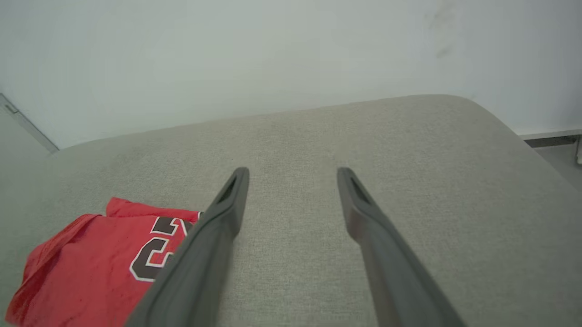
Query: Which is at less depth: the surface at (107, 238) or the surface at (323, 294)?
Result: the surface at (323, 294)
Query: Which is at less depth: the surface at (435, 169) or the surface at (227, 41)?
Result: the surface at (435, 169)
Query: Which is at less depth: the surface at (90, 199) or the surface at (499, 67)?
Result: the surface at (90, 199)
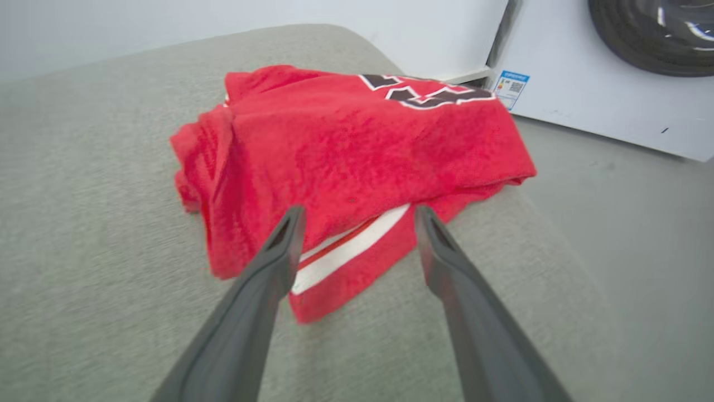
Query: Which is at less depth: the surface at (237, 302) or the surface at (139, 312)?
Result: the surface at (237, 302)
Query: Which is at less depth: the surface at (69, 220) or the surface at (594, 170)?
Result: the surface at (69, 220)
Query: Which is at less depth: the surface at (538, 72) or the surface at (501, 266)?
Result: the surface at (501, 266)
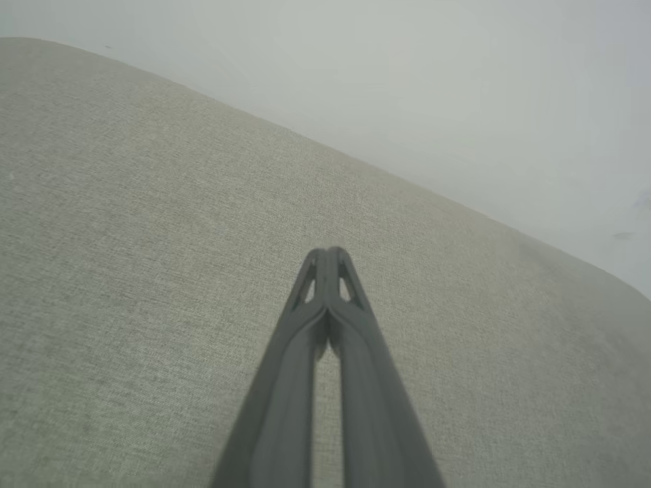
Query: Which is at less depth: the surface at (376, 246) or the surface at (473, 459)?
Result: the surface at (473, 459)
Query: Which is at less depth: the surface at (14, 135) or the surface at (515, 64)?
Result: the surface at (14, 135)
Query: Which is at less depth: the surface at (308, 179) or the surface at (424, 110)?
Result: the surface at (308, 179)
